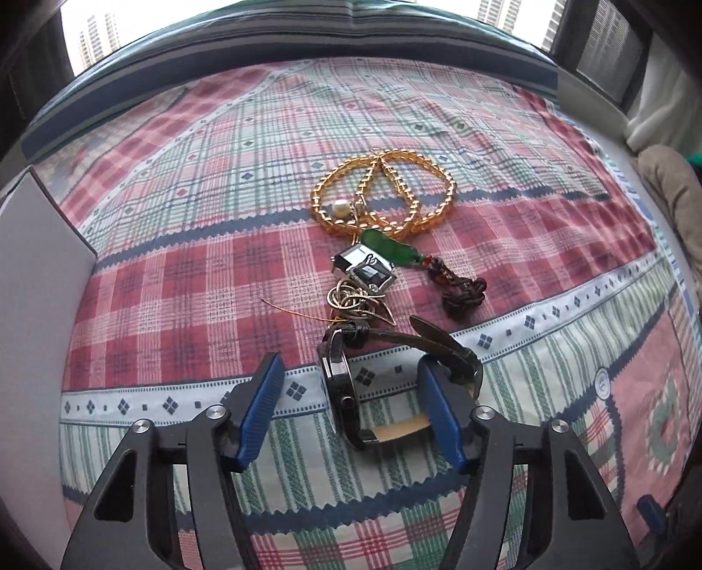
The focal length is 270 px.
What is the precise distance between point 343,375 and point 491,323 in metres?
0.09

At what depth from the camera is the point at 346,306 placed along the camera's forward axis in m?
0.12

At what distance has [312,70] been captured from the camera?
0.903 ft

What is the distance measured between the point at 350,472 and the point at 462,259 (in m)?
0.13

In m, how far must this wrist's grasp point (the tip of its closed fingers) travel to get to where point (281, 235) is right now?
0.08

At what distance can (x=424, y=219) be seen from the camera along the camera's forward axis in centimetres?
16.1

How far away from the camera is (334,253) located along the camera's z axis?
5.96 inches

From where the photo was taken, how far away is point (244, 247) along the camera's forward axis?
0.15 m

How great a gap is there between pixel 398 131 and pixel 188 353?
0.24 m

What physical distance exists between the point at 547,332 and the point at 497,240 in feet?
0.23

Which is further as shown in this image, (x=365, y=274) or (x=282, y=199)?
(x=282, y=199)

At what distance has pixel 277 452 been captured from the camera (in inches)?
4.01

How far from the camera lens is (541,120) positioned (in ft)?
1.00

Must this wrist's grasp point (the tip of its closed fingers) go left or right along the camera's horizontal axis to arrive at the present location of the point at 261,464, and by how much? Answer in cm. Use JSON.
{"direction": "left", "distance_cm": 3.9}

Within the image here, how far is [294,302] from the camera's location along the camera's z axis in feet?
0.45

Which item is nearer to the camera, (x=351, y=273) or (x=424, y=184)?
(x=351, y=273)

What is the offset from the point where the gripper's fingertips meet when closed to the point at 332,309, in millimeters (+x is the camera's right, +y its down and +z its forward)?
(-8, -26, 1)

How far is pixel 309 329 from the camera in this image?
130 millimetres

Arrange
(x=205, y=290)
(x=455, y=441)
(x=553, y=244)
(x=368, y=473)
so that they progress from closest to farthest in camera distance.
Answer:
(x=455, y=441) < (x=368, y=473) < (x=205, y=290) < (x=553, y=244)

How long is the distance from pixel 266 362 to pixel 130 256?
0.13 metres

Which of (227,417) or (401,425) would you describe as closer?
(227,417)

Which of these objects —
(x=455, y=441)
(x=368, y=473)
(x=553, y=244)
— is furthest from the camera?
(x=553, y=244)

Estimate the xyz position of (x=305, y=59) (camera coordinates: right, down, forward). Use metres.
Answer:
(-0.064, -0.343, 0.289)

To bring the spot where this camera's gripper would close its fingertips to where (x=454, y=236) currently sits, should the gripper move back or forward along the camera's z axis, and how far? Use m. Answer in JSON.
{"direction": "forward", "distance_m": 0.032}

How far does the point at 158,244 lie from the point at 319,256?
11.1cm

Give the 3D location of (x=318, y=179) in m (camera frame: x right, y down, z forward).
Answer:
(-0.021, -0.078, 0.180)

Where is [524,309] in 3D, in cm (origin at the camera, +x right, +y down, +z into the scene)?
(10.5, 1.2, 13.6)
